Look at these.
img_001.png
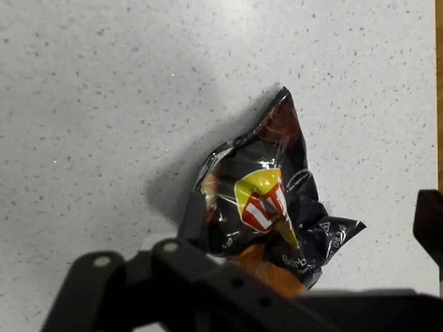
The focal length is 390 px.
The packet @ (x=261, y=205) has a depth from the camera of 0.273 meters.
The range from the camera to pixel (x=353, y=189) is 0.347 meters.
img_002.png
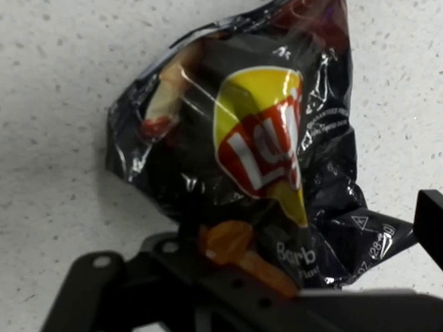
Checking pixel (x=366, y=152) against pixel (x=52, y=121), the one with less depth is pixel (x=52, y=121).
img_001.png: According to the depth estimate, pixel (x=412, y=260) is 0.426 meters from the camera.
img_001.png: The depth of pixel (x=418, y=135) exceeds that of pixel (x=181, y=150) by 0.064 meters.
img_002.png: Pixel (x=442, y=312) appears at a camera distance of 0.087 meters.
